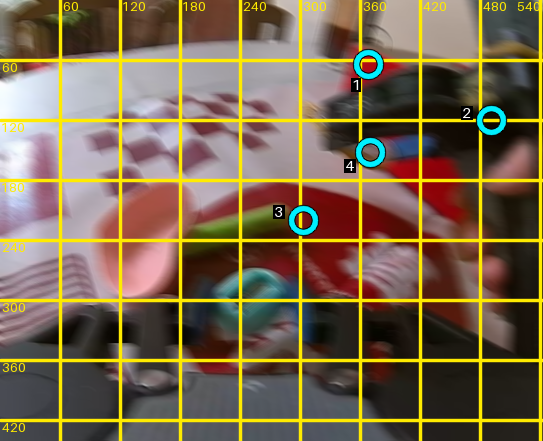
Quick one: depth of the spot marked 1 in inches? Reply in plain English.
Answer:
The picture puts the spot marked 1 at a depth of 11.8 inches.
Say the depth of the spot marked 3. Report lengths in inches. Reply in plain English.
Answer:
The distance between the lens and the spot marked 3 is 9.8 inches.
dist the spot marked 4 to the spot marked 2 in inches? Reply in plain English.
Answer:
The spot marked 4 and the spot marked 2 sit about 4.7 inches from each other.
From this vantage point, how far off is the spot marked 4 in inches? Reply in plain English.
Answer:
Relative to the camera, the spot marked 4 sits at a depth of 9.3 inches.
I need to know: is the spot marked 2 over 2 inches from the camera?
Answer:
yes
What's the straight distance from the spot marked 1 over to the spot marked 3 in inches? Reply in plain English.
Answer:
The Euclidean distance from the spot marked 1 to the spot marked 3 measures 7.2 inches.
